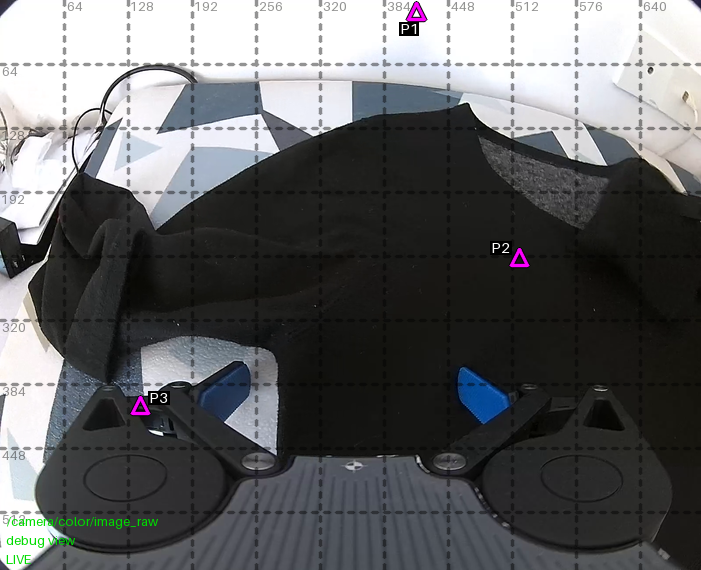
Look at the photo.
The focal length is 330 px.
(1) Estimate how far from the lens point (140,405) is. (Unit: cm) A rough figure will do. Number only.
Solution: 8
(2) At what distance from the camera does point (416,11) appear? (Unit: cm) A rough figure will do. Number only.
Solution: 22
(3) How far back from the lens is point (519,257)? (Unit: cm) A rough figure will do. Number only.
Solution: 18
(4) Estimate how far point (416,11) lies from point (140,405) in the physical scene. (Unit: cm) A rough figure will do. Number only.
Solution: 35
